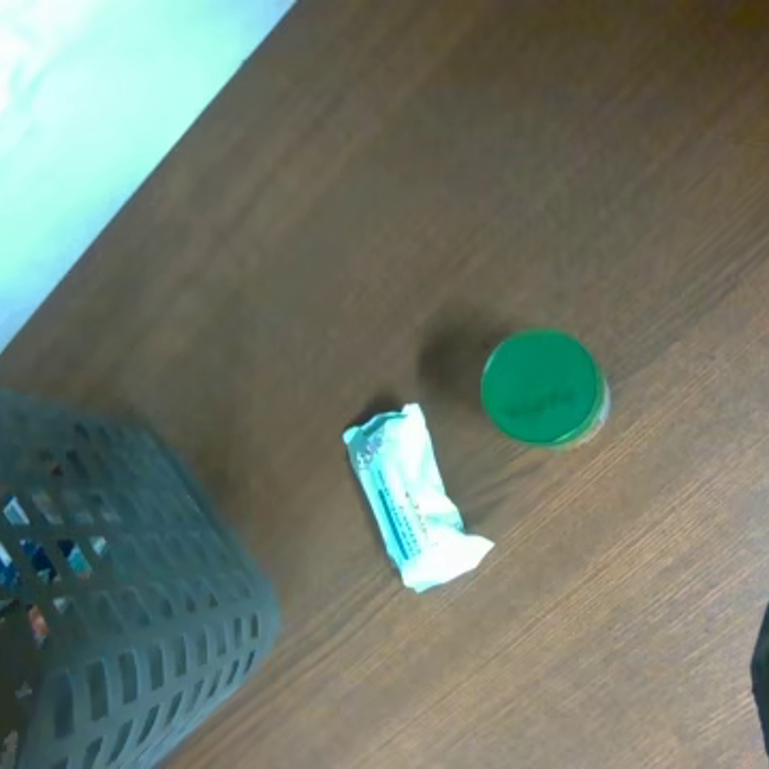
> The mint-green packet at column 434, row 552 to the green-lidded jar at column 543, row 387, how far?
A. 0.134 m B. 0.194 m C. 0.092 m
A. 0.134 m
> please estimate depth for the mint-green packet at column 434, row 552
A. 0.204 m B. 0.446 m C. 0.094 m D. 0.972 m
B. 0.446 m
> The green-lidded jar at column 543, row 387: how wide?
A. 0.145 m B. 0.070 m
B. 0.070 m
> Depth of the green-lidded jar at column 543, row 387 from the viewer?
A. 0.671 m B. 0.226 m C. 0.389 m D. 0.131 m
C. 0.389 m
